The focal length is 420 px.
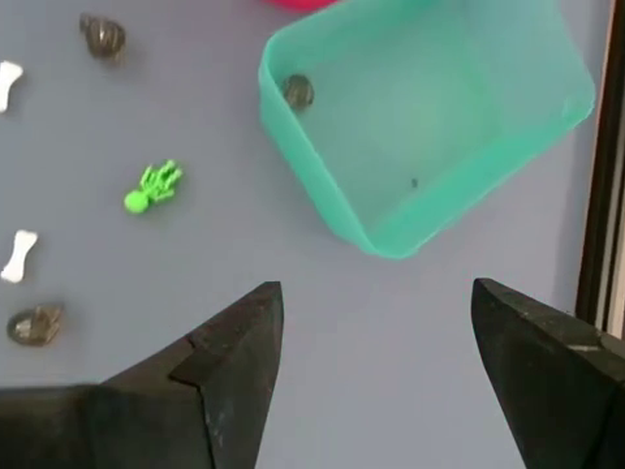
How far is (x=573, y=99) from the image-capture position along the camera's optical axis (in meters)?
0.26

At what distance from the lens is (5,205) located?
0.22 meters

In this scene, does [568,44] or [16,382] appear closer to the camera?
[16,382]

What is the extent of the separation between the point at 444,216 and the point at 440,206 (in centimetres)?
2.5

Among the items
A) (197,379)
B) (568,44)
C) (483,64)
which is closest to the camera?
(197,379)

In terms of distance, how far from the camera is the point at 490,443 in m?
0.30

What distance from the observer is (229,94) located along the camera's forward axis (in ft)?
0.84

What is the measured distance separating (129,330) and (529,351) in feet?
0.71

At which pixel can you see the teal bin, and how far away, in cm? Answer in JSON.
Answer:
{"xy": [427, 117], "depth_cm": 29.4}

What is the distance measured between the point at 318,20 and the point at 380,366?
0.693 ft

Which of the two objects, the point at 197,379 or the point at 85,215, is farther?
the point at 85,215

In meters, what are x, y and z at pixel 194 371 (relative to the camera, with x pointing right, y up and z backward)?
(-0.017, -0.020, -0.064)

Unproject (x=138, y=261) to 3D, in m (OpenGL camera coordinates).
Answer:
(-0.096, -0.015, -0.239)

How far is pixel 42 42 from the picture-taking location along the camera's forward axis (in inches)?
8.98

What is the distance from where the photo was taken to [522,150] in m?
0.26

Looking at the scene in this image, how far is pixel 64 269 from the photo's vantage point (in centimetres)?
22.8

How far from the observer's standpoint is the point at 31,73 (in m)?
0.23

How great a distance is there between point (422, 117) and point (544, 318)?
0.24m
